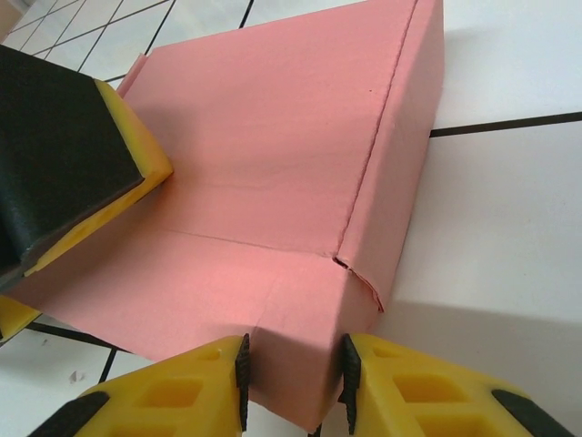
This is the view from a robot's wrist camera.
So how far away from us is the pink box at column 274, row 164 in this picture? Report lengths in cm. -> 11.4 centimeters
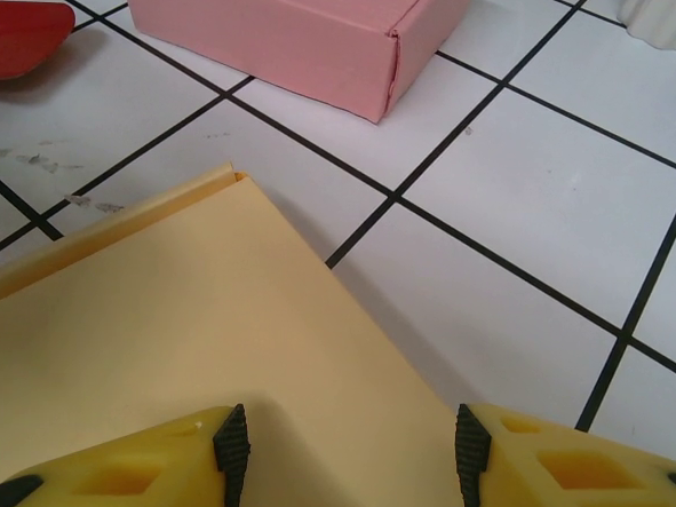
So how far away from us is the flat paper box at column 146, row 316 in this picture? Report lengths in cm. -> 11.1 centimeters
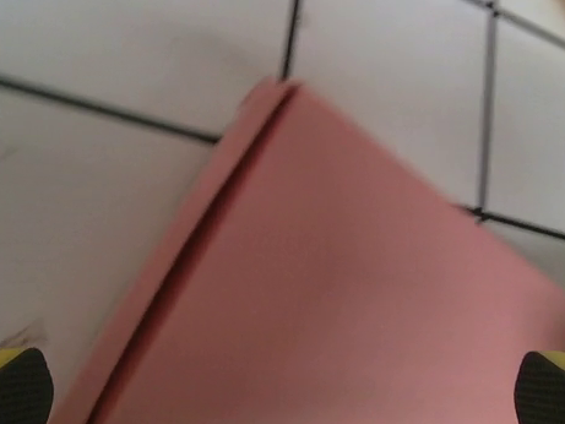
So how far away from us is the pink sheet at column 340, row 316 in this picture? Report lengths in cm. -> 16.6 centimeters
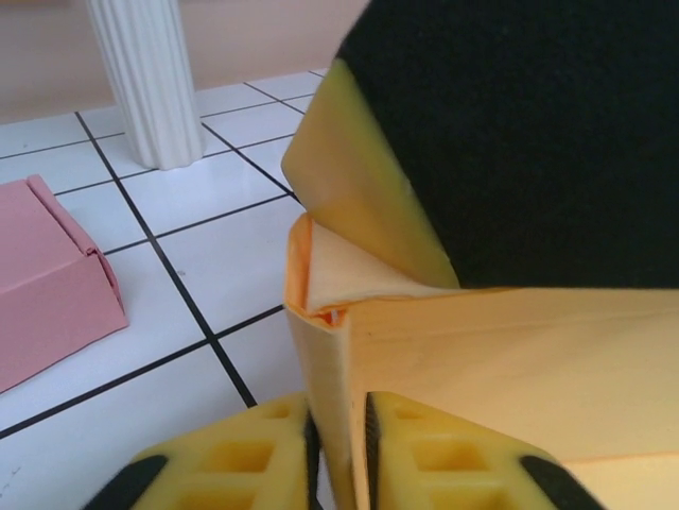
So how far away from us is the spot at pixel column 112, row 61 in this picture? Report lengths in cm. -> 29.1 centimeters
